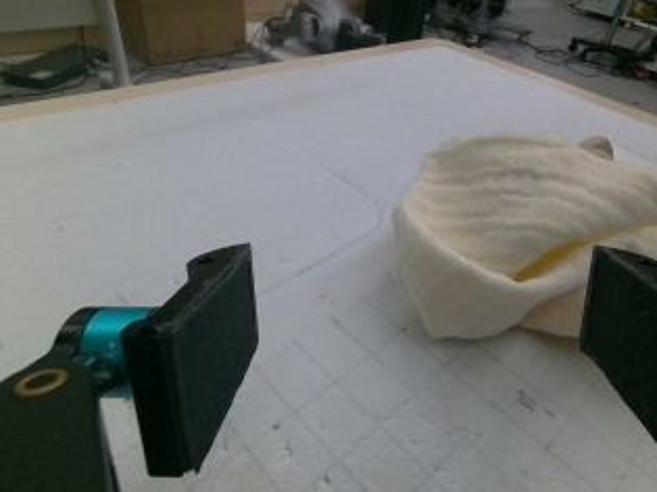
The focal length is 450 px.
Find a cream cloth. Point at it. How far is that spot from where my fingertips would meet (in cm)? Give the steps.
Where the fingertips would meet: at (414, 280), depth ≈ 11.4 cm
Cream cloth: at (514, 201), depth ≈ 16.4 cm
Ahead = object depth - fingertip depth = 16.4 - 11.4 = 5.0 cm
Right of the fingertips ≈ 4.1 cm
Down from the fingertips ≈ -2.5 cm
Straight-line distance = sqrt(ahead^2 + right^2 + down^2) = sqrt(5.0^2 + 4.1^2 + (-2.5)^2) = 6.9 cm
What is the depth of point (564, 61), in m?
2.969
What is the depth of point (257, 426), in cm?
15.6
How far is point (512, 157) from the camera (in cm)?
17.0
